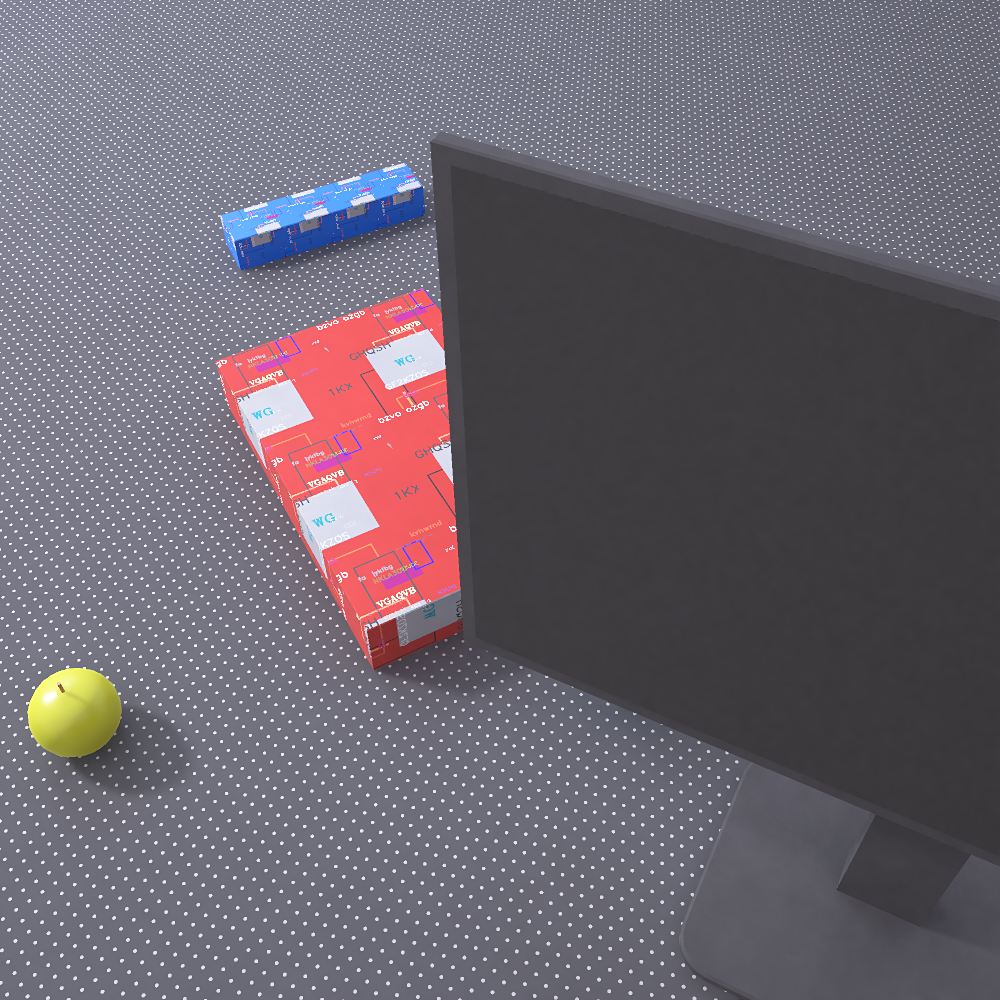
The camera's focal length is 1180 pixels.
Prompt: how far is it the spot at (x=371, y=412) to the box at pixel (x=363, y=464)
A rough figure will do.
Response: 6 centimeters

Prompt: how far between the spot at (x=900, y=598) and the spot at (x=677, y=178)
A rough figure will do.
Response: 87 centimeters

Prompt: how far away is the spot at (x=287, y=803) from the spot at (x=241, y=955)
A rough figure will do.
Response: 11 centimeters

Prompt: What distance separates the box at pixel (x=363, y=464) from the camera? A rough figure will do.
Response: 96 centimeters

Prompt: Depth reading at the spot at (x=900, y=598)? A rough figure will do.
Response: 53 centimeters

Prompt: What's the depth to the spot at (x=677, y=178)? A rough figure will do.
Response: 130 centimeters

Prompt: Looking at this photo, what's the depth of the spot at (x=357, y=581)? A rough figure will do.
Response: 88 centimeters

